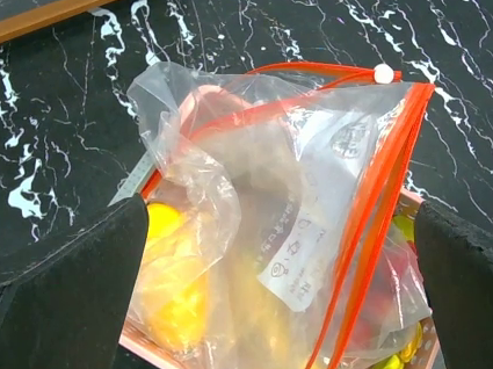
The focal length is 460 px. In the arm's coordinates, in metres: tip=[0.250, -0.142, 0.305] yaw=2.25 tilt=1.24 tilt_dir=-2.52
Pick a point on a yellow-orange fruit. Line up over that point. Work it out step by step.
Yellow-orange fruit: at (178, 274)
Spot straight below the gripper: (237, 273)
Offset right in the picture ~ -0.045 m
Offset up in the picture ~ -0.002 m
Picture right, in the arm's axes = (cos(yaw), sin(yaw)) = (cos(2.25), sin(2.25)) = (-0.628, 0.778)
Picture up, in the arm's axes = (-sin(yaw), cos(yaw)) = (-0.778, -0.628)
Move = offset right * picture right + offset up * picture up = -0.045 * (-0.628, 0.778) + (-0.002) * (-0.778, -0.628) = (0.030, -0.034) m
New position = tip + move = (0.250, -0.142) + (0.030, -0.034) = (0.280, -0.176) m
Distance to move = sqrt(0.030**2 + (-0.034)**2) = 0.045 m
Lined up already (within 0.02 m)? 0.045 >= 0.02, so no
